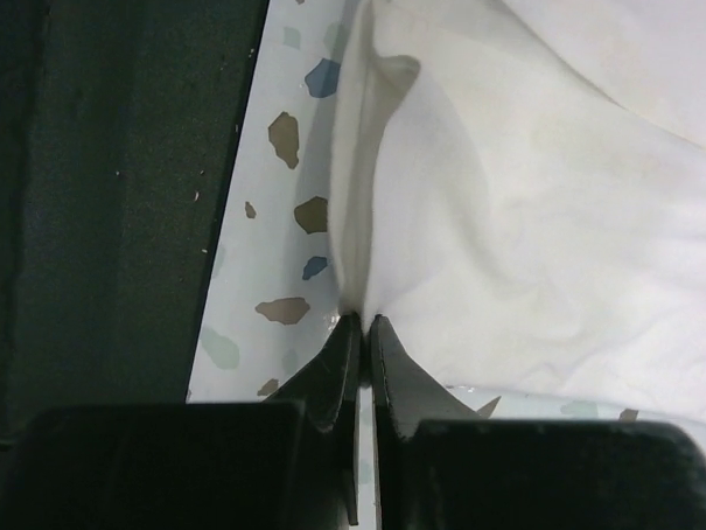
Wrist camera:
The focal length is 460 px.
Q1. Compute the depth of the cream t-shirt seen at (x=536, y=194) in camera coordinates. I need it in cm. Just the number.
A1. 17.9

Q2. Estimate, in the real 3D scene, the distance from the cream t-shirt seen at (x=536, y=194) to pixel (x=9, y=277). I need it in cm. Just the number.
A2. 19.5

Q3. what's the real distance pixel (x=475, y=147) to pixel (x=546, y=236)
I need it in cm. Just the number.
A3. 4.8

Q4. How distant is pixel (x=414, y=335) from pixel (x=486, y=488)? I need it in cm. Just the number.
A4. 15.4

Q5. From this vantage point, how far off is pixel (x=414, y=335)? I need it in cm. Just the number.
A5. 18.2

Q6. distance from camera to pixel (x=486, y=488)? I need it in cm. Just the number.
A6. 3.0

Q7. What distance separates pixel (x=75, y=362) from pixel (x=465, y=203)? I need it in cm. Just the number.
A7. 15.8

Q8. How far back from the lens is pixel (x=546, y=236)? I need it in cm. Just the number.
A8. 18.4

